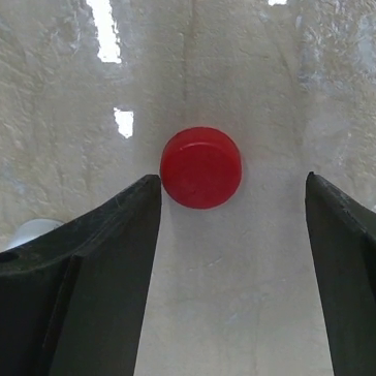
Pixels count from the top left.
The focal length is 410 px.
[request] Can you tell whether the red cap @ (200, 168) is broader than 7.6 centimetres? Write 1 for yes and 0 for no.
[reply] 0
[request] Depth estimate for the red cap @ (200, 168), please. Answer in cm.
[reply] Roughly 15.5 centimetres.
